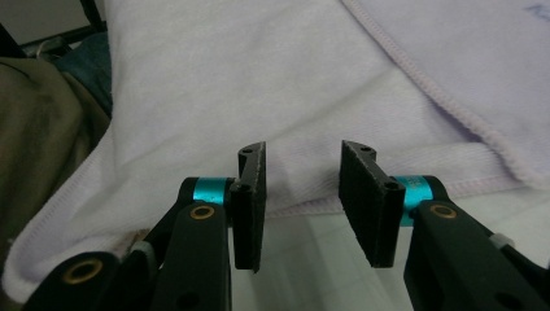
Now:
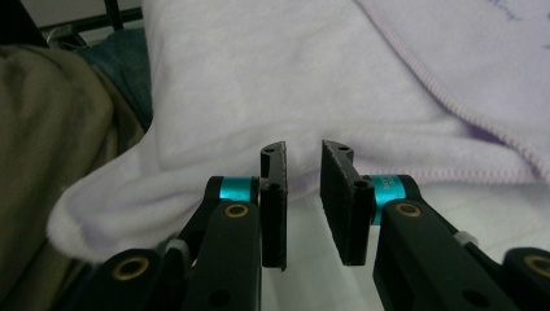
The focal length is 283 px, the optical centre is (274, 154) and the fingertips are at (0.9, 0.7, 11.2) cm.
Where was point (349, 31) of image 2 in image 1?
[314, 10]
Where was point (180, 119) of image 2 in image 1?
[135, 117]
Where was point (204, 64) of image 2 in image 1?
[160, 56]
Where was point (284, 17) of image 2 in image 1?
[245, 1]
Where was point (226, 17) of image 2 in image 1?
[185, 7]
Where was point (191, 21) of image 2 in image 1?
[149, 14]
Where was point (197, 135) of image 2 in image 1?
[152, 132]
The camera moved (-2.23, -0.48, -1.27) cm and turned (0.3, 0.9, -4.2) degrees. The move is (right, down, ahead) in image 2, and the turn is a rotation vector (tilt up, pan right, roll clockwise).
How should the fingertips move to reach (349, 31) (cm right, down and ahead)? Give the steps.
Match in image 1: (314, 10)
Lens distortion: small
Corrected for the turn = (314, 10) rotated by (-0.3, -0.9, 4.2) degrees = (320, 15)
Disparity in x = 320 − 349 = -29 px
Pixels from centre = 320 − 274 = 46 px
Depth = (focal length × move right − pixels from centre × move ahead) ÷ disparity = (283 × (-2.23) − 46 × (-1.27)) ÷ (-29) = (-631.09 − (-58.42)) ÷ (-29) = -572.67 ÷ (-29) = 19.7 cm
Right of the camera = (x − centre x) × depth ÷ focal length = (349 − 274) × 19.7 ÷ 283 = 5.2 cm
Down from the camera = (y − centre y) × depth ÷ focal length = (31 − 154) × 19.7 ÷ 283 = -8.6 cm
Offset = (right, down, depth) − fingertips = (5.2, -8.6, 19.7) − (0.9, 0.7, 11.2) = (4.3, -9.3, 8.5) cm
Would the fingertips close on that exact spot? no
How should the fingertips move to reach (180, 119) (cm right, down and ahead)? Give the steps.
Match in image 1: (135, 117)
Lens distortion: small
Corrected for the turn = (135, 117) rotated by (-0.3, -0.9, 4.2) degrees = (133, 108)
Disparity in x = 133 − 180 = -47 px
Pixels from centre = 133 − 274 = -141 px
Depth = (focal length × move right − pixels from centre × move ahead) ÷ disparity = (283 × (-2.23) − (-141) × (-1.27)) ÷ (-47) = (-631.09 − 179.07) ÷ (-47) = -810.16 ÷ (-47) = 17.2 cm
Right of the camera = (x − centre x) × depth ÷ focal length = (180 − 274) × 17.2 ÷ 283 = -5.7 cm
Down from the camera = (y − centre y) × depth ÷ focal length = (119 − 154) × 17.2 ÷ 283 = -2.1 cm
Offset = (right, down, depth) − fingertips = (-5.7, -2.1, 17.2) − (0.9, 0.7, 11.2) = (-6.6, -2.8, 6.0) cm
Would the fingertips close on that exact spot? no
